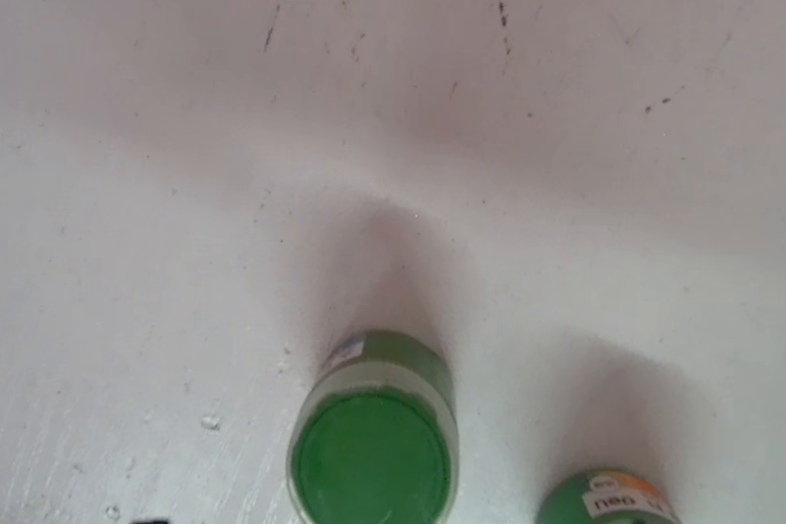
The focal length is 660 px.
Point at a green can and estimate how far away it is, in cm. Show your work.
Pixel: (377, 435)
Endpoints: (291, 444), (456, 444)
Size in the image = 456 - 291 = 165 px
True size ≈ 3.2 cm
Distance = focal length × true size / size in the image = 660 × 3.2 / 165 = 12.8 cm
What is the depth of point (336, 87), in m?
0.154
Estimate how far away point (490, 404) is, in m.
0.158
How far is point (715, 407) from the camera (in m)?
0.155
